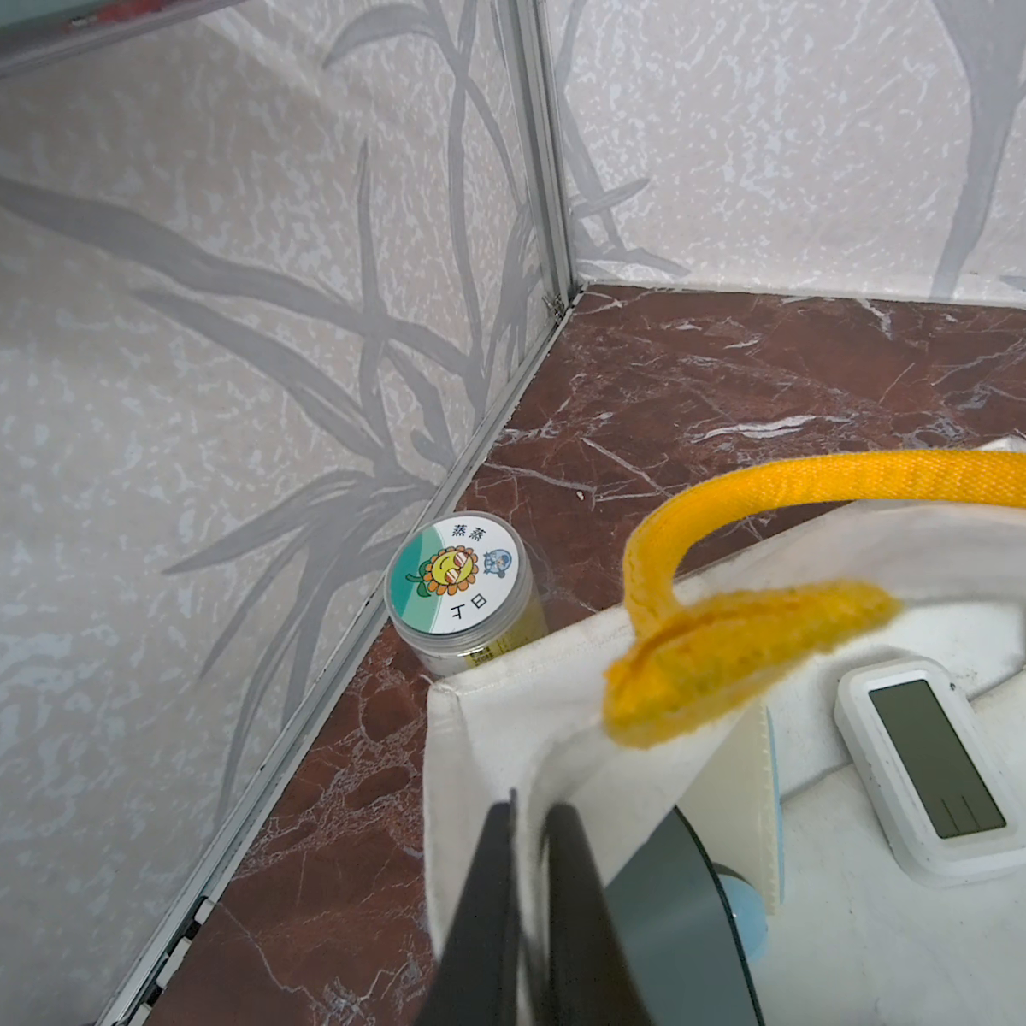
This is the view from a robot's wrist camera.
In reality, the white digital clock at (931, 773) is 2.4 inches wide.
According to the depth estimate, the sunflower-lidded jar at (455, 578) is 12.5 inches from the camera.
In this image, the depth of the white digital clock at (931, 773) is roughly 10.4 inches.
